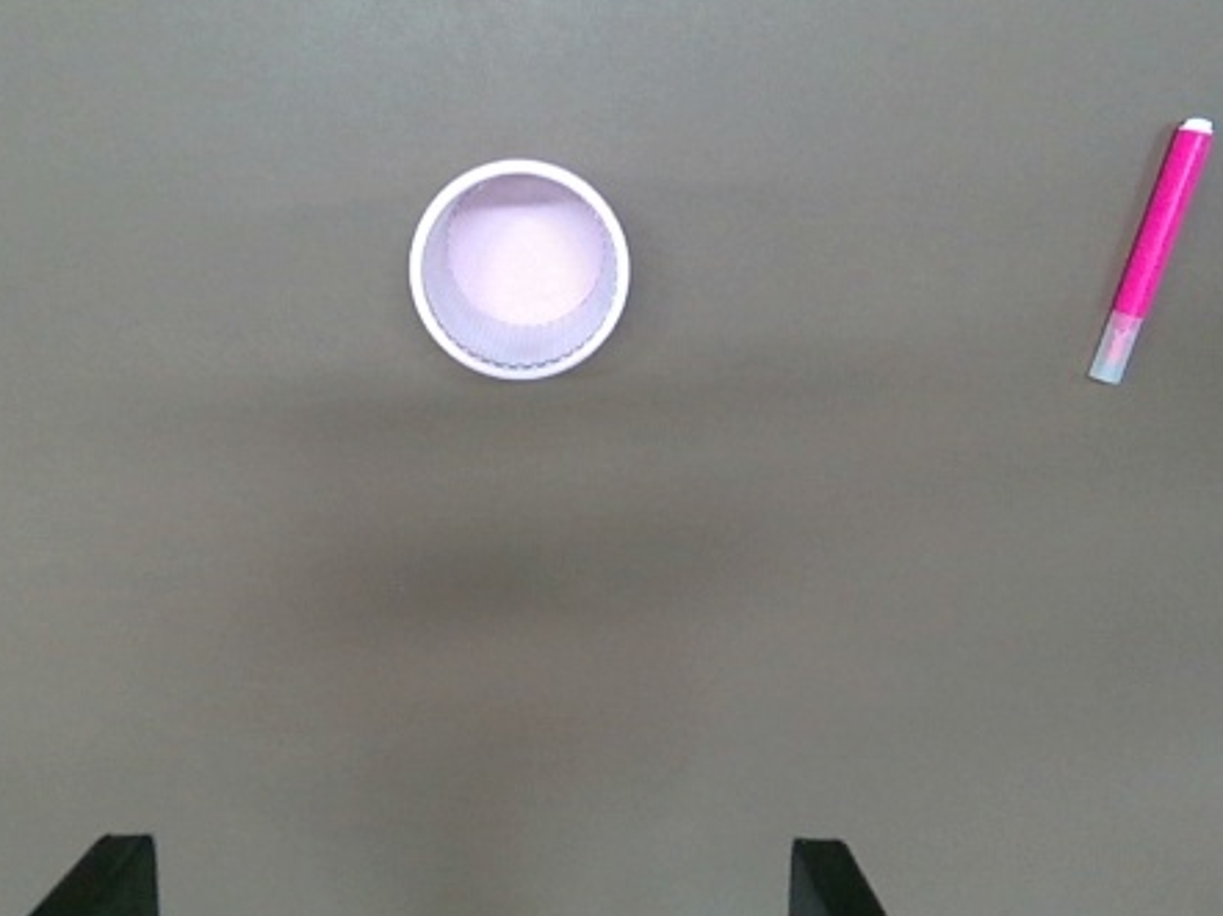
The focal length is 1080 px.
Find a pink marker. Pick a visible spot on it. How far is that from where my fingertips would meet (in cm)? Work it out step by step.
Where the fingertips would meet: at (478, 863), depth ≈ 16.4 cm
Pink marker: at (1191, 142), depth ≈ 50.9 cm
Ahead = object depth − fingertip depth = 50.9 − 16.4 = 34.5 cm
Right of the fingertips ≈ 31.9 cm
Down from the fingertips ≈ -21.3 cm
Total distance = √(ahead² + right² + down²) = √(34.5² + 31.9² + (-21.3)²) = 51.6 cm
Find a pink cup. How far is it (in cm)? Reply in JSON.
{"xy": [521, 253], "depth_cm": 52.4}
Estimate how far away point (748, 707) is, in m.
0.604
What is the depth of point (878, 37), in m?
0.503
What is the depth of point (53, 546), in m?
0.577
